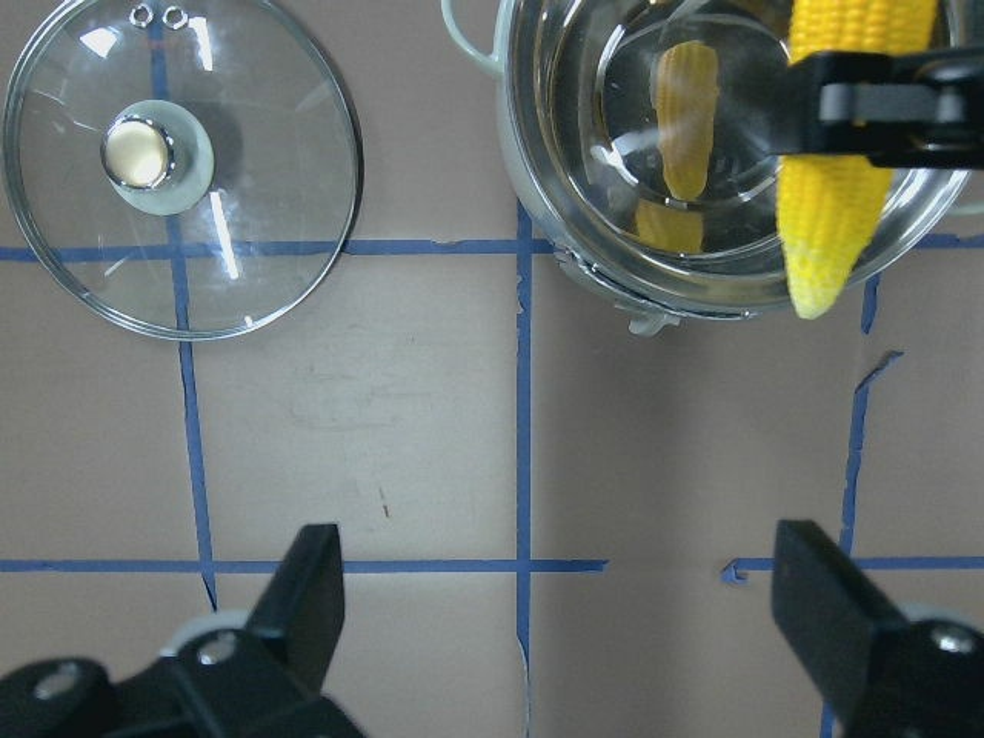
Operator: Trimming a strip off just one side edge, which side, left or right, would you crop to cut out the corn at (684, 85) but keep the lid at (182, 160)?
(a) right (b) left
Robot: (a)
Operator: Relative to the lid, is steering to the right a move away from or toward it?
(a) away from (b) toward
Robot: (a)
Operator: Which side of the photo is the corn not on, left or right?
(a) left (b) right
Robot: (a)
